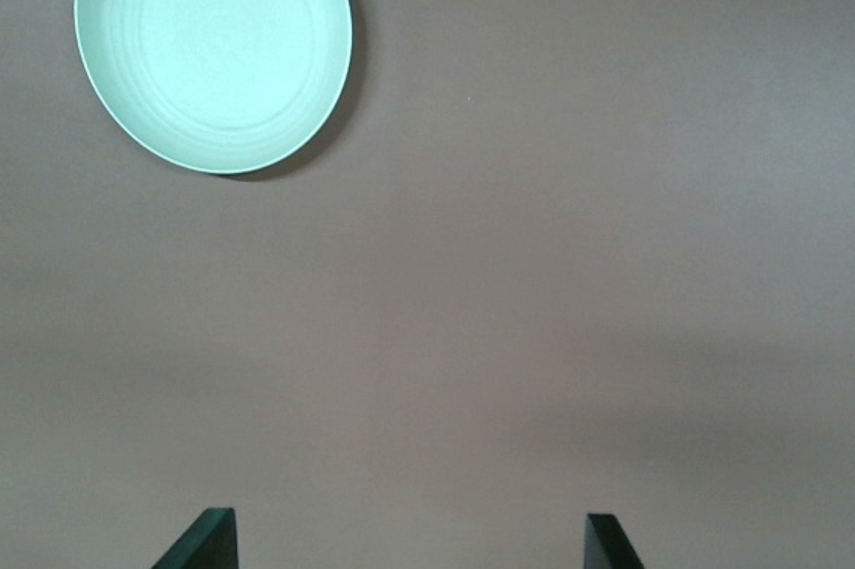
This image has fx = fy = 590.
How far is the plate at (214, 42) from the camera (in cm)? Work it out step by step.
True size: about 22.0 cm
Opposite edges: (81, 56), (349, 56)
Apparent size = 349 - 81 = 268 px
Distance from the camera = focal length * true size / apparent size = 590 * 22.0 / 268 = 48.4 cm
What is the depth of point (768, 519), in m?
0.576
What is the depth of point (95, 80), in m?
0.485
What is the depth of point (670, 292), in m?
0.534
